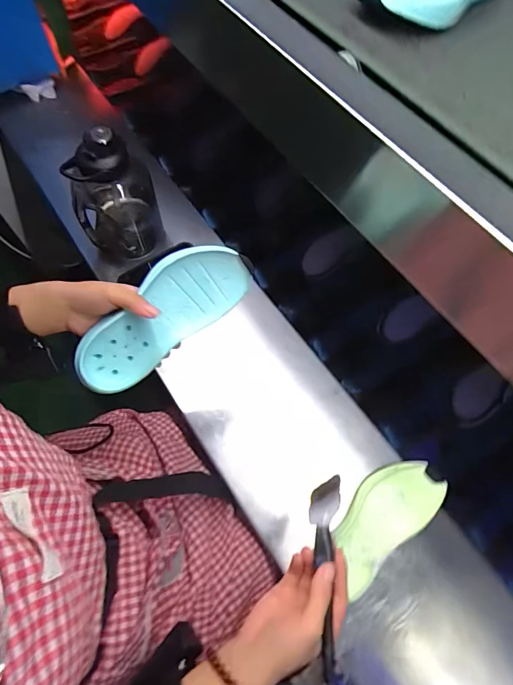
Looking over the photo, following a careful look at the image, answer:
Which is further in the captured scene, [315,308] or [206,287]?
[315,308]

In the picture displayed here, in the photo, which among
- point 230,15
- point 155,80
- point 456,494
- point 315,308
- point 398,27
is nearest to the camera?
point 398,27

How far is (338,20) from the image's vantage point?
0.413m

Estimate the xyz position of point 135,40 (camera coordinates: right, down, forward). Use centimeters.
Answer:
(-36.7, -91.5, 122.0)

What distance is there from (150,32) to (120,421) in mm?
1140

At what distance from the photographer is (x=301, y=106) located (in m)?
0.552

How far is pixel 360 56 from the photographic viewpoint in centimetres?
36.7

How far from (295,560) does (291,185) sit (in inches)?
26.73

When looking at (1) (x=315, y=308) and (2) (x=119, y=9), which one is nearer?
(1) (x=315, y=308)

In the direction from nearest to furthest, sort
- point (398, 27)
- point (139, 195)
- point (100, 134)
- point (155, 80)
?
point (398, 27)
point (100, 134)
point (139, 195)
point (155, 80)

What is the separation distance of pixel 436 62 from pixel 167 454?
1.913 feet

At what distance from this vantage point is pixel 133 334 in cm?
43.1

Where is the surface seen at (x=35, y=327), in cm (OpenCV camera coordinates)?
(-23.4, -1.6, 42.7)

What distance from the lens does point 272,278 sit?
0.865 m

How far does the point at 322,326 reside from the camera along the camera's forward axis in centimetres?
81.5

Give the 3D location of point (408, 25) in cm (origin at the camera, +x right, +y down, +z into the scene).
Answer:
(13.6, -28.4, 36.1)

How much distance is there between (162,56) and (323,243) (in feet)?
2.418

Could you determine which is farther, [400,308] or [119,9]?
[119,9]

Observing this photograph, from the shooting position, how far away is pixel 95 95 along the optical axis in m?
1.093

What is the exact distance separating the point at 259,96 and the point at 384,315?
1.400 feet

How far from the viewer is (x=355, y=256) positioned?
0.792 m

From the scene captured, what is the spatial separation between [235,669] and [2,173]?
1211mm

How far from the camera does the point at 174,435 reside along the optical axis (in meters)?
0.689
